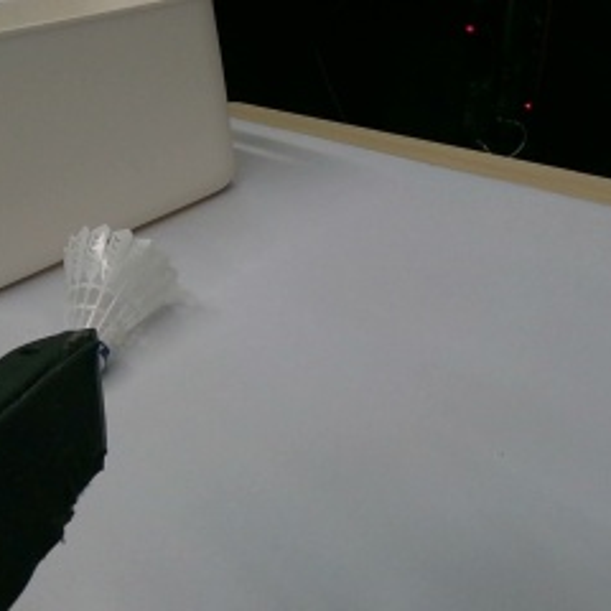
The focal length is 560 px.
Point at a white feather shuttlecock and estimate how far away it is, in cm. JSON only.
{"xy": [120, 273], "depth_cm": 28.7}
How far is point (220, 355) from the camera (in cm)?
29.0
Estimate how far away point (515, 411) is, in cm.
23.7
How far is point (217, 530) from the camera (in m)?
0.21
